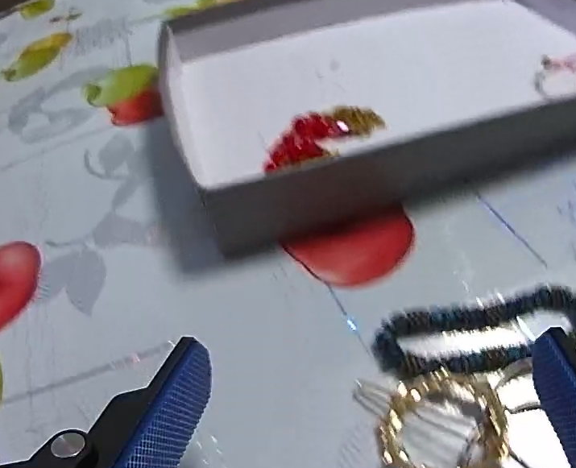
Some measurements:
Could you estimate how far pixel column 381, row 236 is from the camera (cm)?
19.9 cm.
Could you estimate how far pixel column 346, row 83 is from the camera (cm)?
27.9 cm.
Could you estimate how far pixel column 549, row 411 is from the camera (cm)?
9.8 cm.
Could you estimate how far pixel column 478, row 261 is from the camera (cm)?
18.3 cm.
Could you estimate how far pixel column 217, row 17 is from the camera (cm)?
30.9 cm.
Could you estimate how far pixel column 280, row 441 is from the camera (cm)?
14.6 cm.
